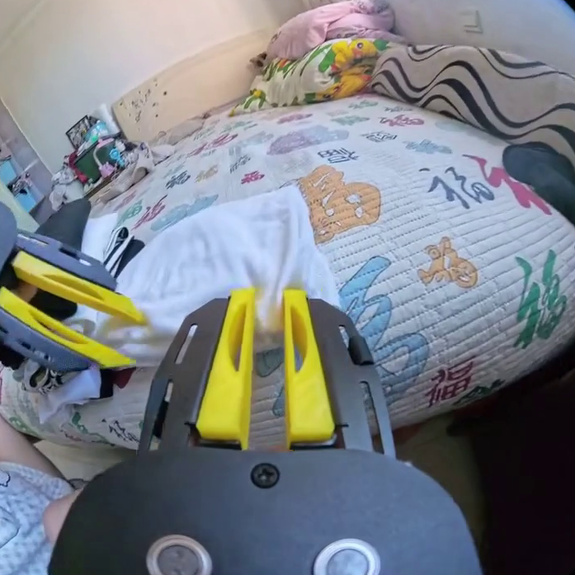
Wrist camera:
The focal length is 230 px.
point (x=221, y=388) depth value: 6.8 cm.
depth of point (x=342, y=391): 6.8 cm.
more distant of point (x=220, y=370) / point (x=254, y=457): Point (x=220, y=370).
point (x=349, y=372) vs point (x=358, y=480) farther: Point (x=349, y=372).
depth of point (x=325, y=376): 7.4 cm.
line length point (x=220, y=370) to point (x=325, y=376): 3.6 cm.
